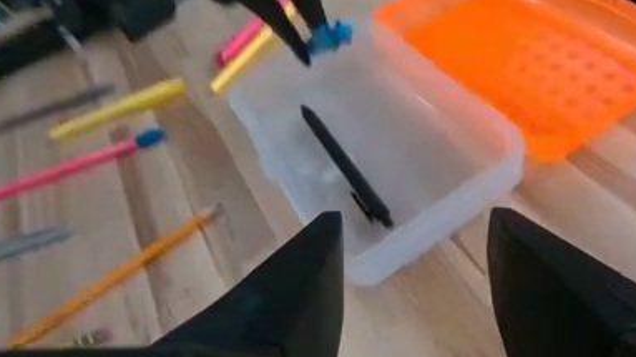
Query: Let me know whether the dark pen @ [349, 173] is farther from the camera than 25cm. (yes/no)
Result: yes
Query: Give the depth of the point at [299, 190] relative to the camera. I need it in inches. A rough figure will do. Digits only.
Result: 15
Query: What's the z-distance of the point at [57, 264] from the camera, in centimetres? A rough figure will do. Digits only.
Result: 41
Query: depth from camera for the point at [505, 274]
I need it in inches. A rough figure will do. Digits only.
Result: 3
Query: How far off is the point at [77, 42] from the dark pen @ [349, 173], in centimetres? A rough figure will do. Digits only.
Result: 44
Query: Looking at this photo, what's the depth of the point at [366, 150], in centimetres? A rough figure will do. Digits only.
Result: 38
